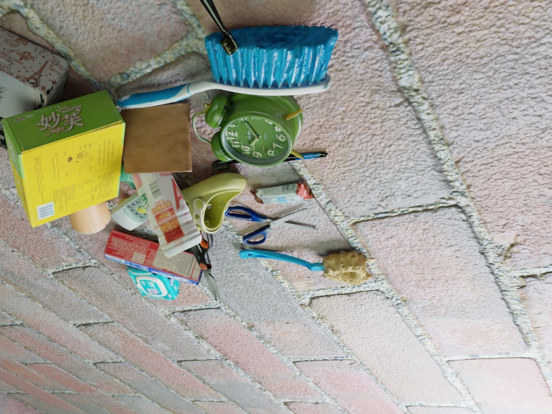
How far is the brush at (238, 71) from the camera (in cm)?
68.2
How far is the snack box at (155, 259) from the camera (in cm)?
110.5
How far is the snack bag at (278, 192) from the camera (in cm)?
87.2
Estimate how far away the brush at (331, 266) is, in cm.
101.4
